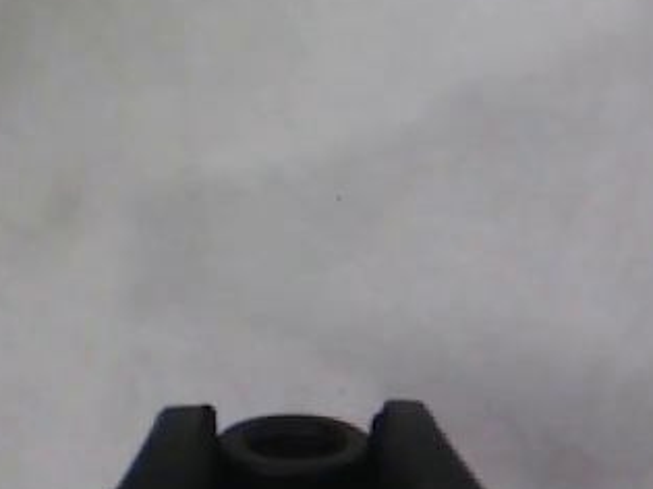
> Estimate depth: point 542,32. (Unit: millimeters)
Around 177 millimeters
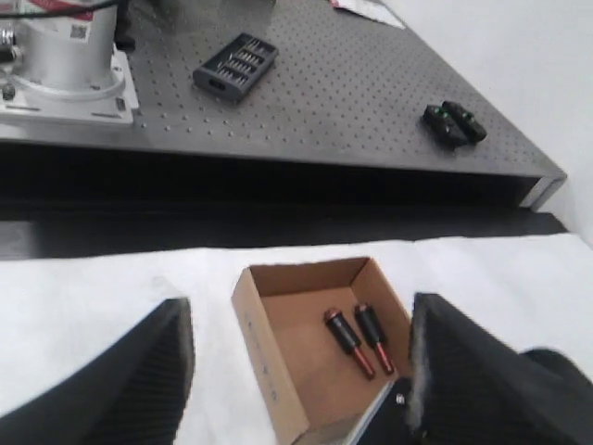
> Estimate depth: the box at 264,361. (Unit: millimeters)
Around 382 millimeters
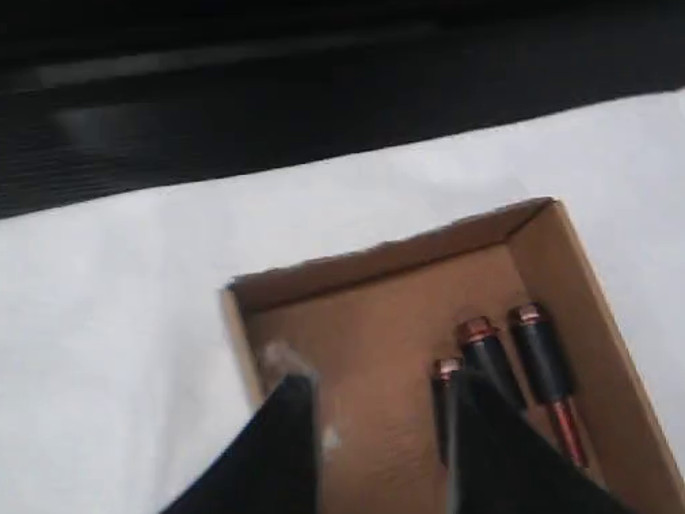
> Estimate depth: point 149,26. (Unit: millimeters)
Around 273 millimeters
